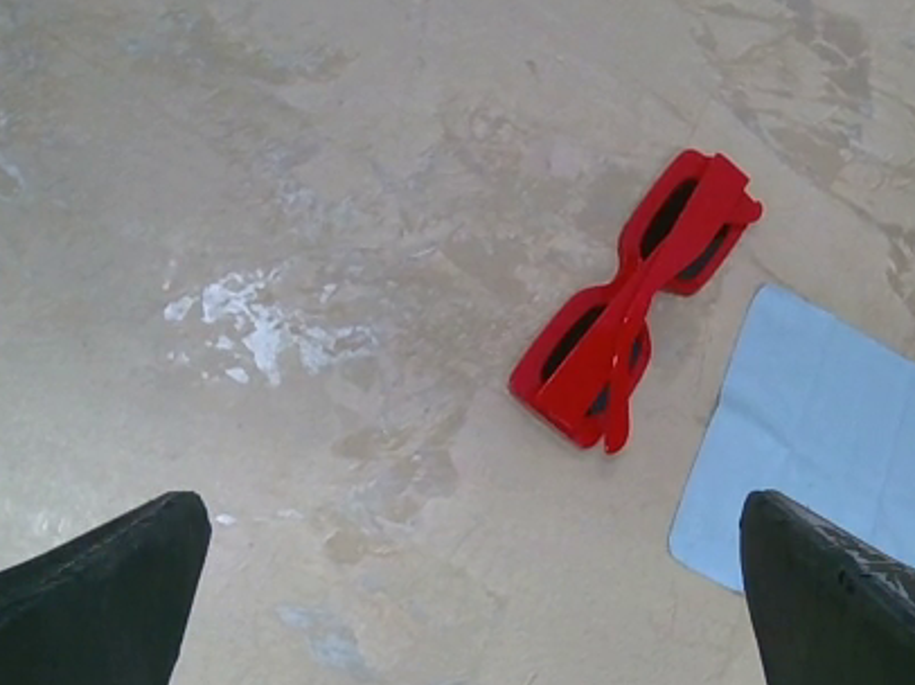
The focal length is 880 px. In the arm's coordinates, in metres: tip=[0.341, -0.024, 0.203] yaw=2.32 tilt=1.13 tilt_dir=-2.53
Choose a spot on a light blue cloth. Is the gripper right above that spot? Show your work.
Light blue cloth: at (830, 422)
Spot straight below the gripper: (348, 566)
Gap right in the image ≈ 0.211 m
Gap up in the image ≈ 0.065 m
Image right, in the arm's axes = (cos(yaw), sin(yaw)) = (cos(2.32), sin(2.32)) = (-0.681, 0.732)
Image up, in the arm's axes = (-sin(yaw), cos(yaw)) = (-0.732, -0.681)
Move = gap right × image right + gap up × image up = 0.211 × (-0.681, 0.732) + 0.065 × (-0.732, -0.681) = (-0.191, 0.110) m
New position = tip + move = (0.341, -0.024) + (-0.191, 0.110) = (0.150, 0.086) m
Distance to move = √((-0.191)² + 0.110²) = 0.220 m
Lined up (within 0.02 m)? 0.220 ≥ 0.02, so no
